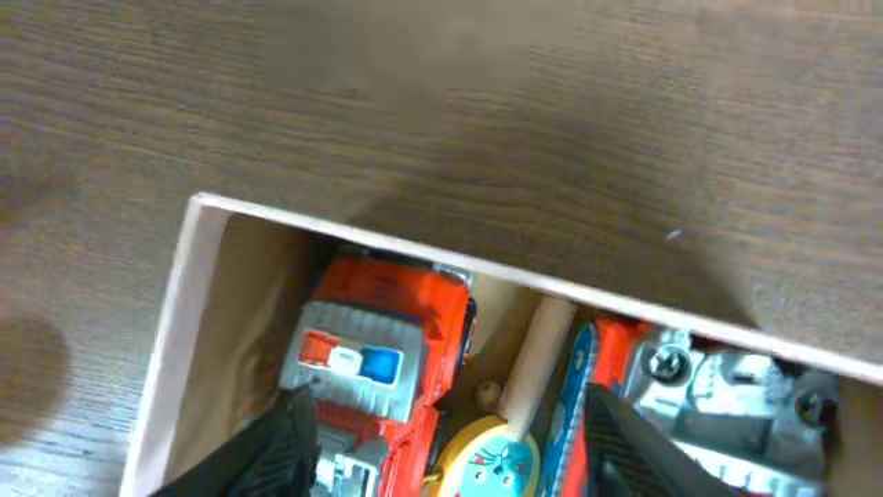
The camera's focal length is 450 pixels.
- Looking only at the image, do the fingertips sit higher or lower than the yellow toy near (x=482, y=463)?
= higher
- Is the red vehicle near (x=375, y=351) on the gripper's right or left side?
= left
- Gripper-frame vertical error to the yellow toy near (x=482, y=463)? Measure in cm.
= 7.3 down
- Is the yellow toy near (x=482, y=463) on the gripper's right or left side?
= right
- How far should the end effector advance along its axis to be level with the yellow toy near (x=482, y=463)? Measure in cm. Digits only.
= 4.7
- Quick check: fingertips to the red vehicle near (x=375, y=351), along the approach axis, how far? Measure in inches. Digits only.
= 1.4
